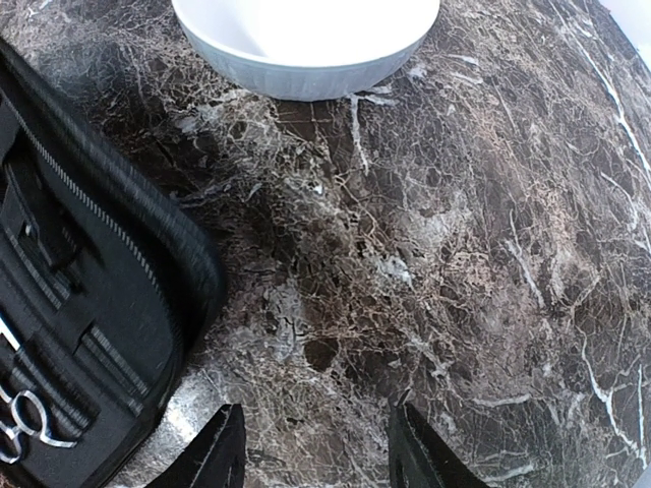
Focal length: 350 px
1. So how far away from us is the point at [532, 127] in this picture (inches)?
The distance from the camera to the point at [532, 127] is 7.6 in.
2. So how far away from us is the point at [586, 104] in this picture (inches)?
The distance from the camera to the point at [586, 104] is 8.1 in.
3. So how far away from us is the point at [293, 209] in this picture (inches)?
The distance from the camera to the point at [293, 209] is 6.6 in.
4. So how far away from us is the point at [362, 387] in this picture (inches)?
The distance from the camera to the point at [362, 387] is 6.3 in.
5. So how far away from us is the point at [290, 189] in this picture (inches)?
The distance from the camera to the point at [290, 189] is 6.7 in.
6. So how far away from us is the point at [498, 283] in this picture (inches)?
The distance from the camera to the point at [498, 283] is 6.9 in.
